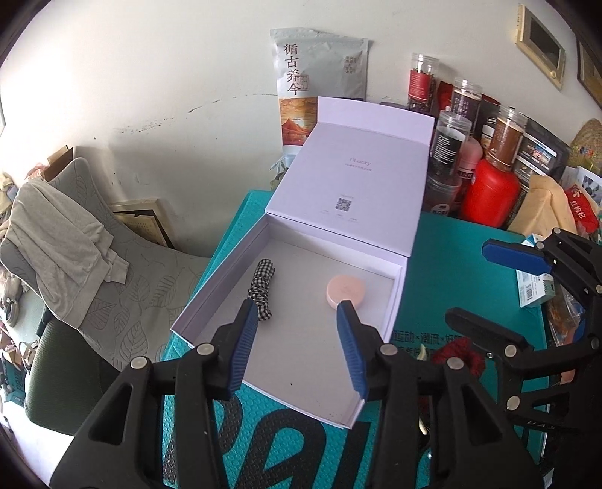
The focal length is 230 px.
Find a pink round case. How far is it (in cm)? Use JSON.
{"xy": [344, 290], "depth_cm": 29.7}
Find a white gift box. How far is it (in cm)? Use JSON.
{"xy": [222, 277], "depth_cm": 30.4}
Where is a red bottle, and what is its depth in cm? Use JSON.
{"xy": [490, 195], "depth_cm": 30.6}
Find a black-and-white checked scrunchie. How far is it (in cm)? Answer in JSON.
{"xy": [260, 289], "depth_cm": 29.7}
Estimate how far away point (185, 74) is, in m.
0.400
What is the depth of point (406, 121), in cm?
34.3
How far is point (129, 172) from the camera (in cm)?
61.9
